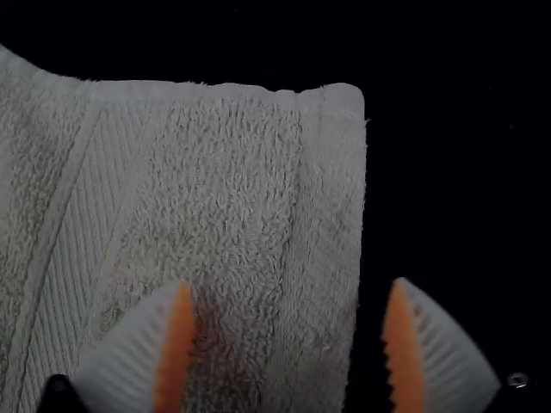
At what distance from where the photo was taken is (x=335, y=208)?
5.12 inches

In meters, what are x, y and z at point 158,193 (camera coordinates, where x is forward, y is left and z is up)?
(0.132, 0.035, 0.006)

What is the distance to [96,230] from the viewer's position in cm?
12.8

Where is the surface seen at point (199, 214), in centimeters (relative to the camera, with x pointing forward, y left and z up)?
(12.9, 2.2, 0.0)

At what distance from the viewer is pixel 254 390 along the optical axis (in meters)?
0.112

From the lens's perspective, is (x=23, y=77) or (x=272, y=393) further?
(x=23, y=77)

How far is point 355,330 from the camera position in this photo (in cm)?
11.8

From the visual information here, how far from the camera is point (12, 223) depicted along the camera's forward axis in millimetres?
124

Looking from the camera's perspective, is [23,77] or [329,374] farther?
[23,77]

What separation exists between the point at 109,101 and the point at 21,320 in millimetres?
77

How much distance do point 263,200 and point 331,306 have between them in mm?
34

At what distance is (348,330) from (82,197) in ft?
0.280

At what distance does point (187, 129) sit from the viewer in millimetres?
139

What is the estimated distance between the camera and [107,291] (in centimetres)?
12.1

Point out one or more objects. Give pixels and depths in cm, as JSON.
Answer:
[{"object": "towel", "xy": [225, 190], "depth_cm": 13.1}]

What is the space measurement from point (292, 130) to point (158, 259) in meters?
0.053

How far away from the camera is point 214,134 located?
0.138 m
